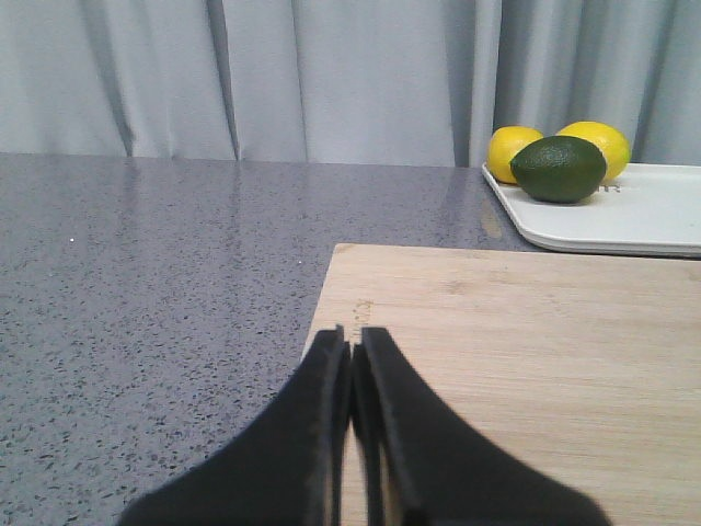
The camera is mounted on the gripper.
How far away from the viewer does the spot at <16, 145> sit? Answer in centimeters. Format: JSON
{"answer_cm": 69.8}
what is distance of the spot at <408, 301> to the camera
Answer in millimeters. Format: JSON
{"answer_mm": 310}
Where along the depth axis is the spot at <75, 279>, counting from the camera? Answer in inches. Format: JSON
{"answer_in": 14.4}
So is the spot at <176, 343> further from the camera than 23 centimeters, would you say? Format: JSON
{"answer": true}
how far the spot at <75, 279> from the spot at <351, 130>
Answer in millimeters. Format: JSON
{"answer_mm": 392}
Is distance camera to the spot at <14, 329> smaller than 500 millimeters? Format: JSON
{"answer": true}
